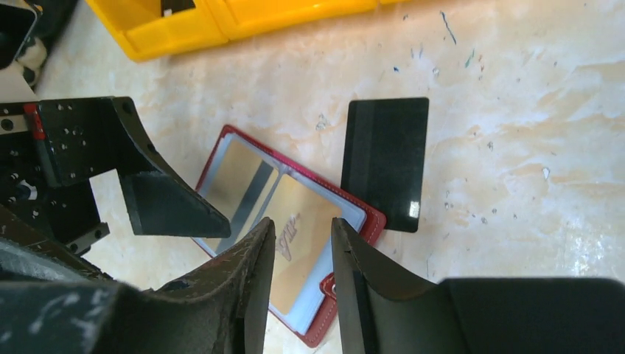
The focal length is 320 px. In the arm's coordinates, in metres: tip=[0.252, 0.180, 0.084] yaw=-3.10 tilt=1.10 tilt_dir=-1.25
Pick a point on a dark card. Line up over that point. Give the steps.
Dark card: at (387, 122)
Spot straight below the gripper: (358, 225)
Error right in the image: about 0.023 m
Error up in the image: about 0.066 m
Image right, in the arm's axes = (cos(yaw), sin(yaw)) = (cos(-3.10), sin(-3.10)) = (-0.999, -0.042)
Image up, in the arm's axes = (-sin(yaw), cos(yaw)) = (0.042, -0.999)
Move = error right * image right + error up * image up = 0.023 * (-0.999, -0.042) + 0.066 * (0.042, -0.999) = (-0.020, -0.067) m
Goal = tip + move = (0.252, 0.180) + (-0.020, -0.067) = (0.232, 0.113) m
Distance to move = sqrt((-0.020)^2 + (-0.067)^2) = 0.070 m
Lined up before the move (within 0.02 m)? 0.070 >= 0.02, so no
